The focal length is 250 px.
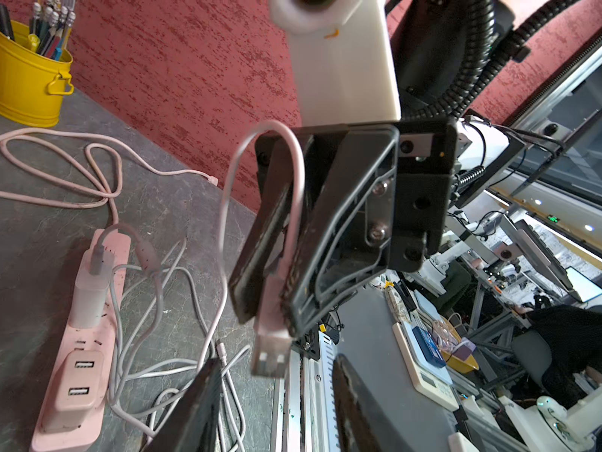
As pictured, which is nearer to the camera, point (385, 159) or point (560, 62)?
point (385, 159)

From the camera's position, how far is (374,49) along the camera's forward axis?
0.104m

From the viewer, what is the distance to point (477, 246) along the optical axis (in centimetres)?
78.6

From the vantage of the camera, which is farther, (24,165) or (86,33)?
(86,33)

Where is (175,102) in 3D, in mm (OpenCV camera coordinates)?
(-331, -303, 636)

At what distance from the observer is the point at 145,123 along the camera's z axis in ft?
2.150

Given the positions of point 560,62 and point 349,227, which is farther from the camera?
point 560,62

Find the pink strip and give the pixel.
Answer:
(75,343)

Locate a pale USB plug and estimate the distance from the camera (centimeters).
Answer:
(270,353), 7.7 centimeters

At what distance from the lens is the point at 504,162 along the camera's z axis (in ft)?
1.318

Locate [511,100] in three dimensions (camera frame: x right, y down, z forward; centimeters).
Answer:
(50.6, -28.4, 66.7)

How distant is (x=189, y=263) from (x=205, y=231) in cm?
10.0

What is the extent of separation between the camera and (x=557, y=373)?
199.2cm

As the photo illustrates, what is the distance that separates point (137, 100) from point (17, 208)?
1.490 ft

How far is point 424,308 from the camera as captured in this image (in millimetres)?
1106

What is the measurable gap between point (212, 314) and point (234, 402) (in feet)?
0.385

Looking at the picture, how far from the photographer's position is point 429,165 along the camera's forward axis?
0.419 ft

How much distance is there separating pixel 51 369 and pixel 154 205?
0.292m

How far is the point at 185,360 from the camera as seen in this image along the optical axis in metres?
0.306
